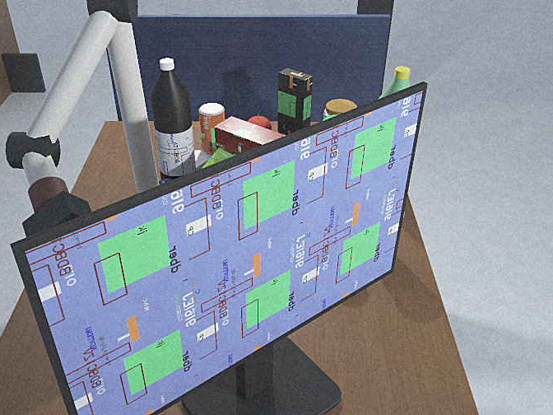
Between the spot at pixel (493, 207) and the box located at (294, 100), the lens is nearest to the box located at (294, 100).
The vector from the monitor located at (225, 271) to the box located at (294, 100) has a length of 91.6 centimeters.
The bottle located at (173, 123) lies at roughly 128.8 centimeters from the camera.
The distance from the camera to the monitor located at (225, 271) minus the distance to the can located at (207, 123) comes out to -75.5 centimeters.
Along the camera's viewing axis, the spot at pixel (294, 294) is 83.9 centimeters out.
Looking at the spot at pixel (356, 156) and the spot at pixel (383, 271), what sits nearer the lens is the spot at pixel (356, 156).
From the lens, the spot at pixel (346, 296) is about 94.1 centimeters away.
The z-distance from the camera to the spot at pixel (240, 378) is 89.9 centimeters.
